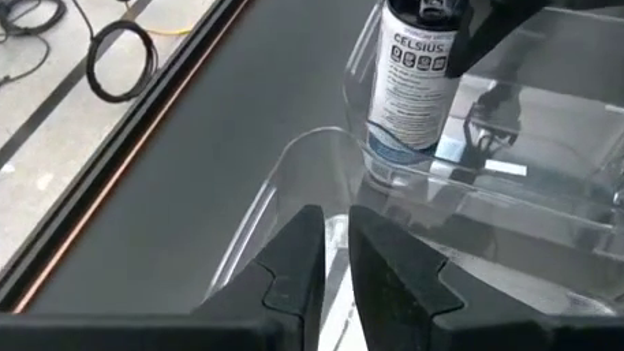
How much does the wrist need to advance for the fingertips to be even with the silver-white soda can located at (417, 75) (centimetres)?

Still 16.1 centimetres.

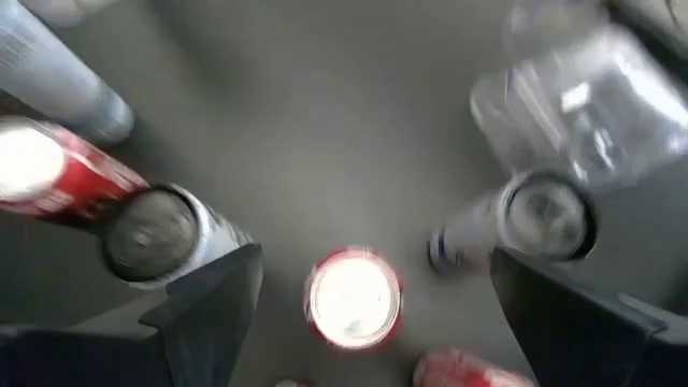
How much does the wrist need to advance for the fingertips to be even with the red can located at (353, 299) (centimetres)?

Still 8.3 centimetres.

